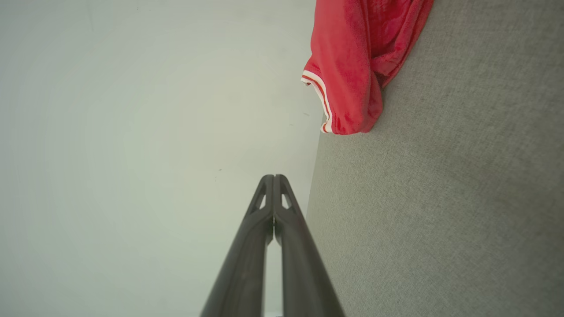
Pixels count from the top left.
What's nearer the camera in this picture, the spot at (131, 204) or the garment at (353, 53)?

The garment at (353, 53).

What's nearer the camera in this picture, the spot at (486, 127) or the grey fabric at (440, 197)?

The spot at (486, 127).

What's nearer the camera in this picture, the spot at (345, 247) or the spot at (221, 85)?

The spot at (345, 247).

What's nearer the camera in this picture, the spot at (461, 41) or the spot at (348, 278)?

The spot at (461, 41).

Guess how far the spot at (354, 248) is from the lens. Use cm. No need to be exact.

25 cm.

